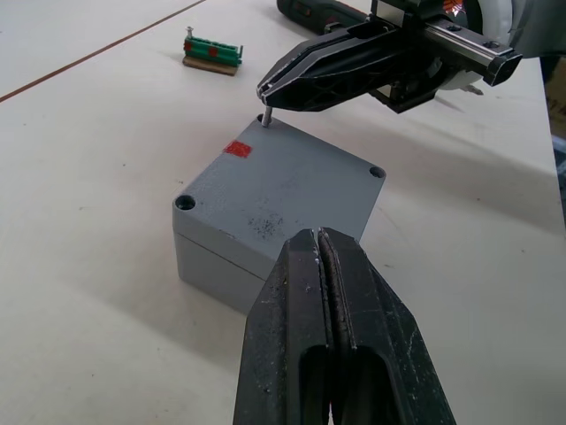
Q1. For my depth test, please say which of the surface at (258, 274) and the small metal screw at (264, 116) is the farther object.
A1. Farther: the small metal screw at (264, 116)

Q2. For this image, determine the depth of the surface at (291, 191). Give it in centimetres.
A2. That's 15.0 centimetres.

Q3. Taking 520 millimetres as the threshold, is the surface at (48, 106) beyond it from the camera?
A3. No.

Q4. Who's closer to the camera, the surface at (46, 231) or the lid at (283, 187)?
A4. The lid at (283, 187) is nearer.

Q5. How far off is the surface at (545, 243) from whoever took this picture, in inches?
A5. Close to 9.9 inches.

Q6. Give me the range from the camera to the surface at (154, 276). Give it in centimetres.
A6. Depth: 17.1 centimetres.

